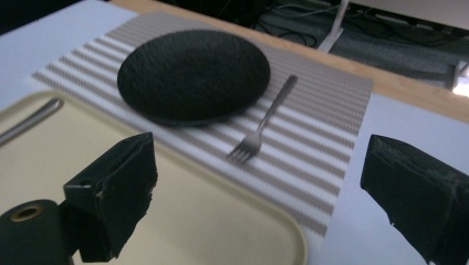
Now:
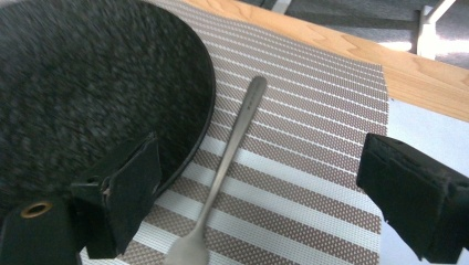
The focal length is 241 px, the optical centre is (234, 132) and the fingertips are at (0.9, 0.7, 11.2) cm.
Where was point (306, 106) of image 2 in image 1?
[319, 92]
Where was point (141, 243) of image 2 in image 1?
[227, 134]
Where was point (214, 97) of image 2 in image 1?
[268, 81]
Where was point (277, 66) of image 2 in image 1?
[304, 72]
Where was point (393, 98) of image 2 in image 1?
[375, 94]
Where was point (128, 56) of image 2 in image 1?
[224, 60]
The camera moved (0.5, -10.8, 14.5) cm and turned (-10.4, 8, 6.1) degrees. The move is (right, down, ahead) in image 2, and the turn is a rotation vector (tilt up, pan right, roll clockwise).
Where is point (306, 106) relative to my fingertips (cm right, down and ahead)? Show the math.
Match in image 1: (319, 92)
Lens distortion: small
Without the rotation = (319, 92) rotated by (10.4, -8, -6.1) degrees = (279, 40)
Disparity in y = 40 - 106 = -66 px
Pixels from centre = 40 - 132 = -92 px
Depth = (focal length * move down - pixels from centre * move ahead) / disparity = (241 * (-10.8) - (-92) * 14.5) / (-66) = (-2602.8 - (-1334)) / (-66) = -1268.8 / (-66) = 19.2 cm
Right of the camera = (x - centre x) * depth / focal length = (306 - 234) * 19.2 / 241 = 5.7 cm
Down from the camera = (y - centre y) * depth / focal length = (106 - 132) * 19.2 / 241 = -2.1 cm
From the fingertips = (right, down, depth) - fingertips = (5.7, -2.1, 19.2) - (0.9, 0.7, 11.2) = (4.8, -2.8, 8.0) cm
Would closing now pinch that exact spot? no
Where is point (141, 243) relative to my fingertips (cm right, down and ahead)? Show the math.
Match in image 1: (227, 134)
Lens distortion: small
Without the rotation = (227, 134) rotated by (10.4, -8, -6.1) degrees = (190, 92)
Disparity in y = 92 - 243 = -151 px
Pixels from centre = 92 - 132 = -40 px
Depth = (focal length * move down - pixels from centre * move ahead) / disparity = (241 * (-10.8) - (-40) * 14.5) / (-151) = (-2602.8 - (-580)) / (-151) = -2022.8 / (-151) = 13.4 cm
Right of the camera = (x - centre x) * depth / focal length = (141 - 234) * 13.4 / 241 = -5.2 cm
Down from the camera = (y - centre y) * depth / focal length = (243 - 132) * 13.4 / 241 = 6.2 cm
From the fingertips = (right, down, depth) - fingertips = (-5.2, 6.2, 13.4) - (0.9, 0.7, 11.2) = (-6.1, 5.5, 2.2) cm
Would closing now pinch that exact spot? no
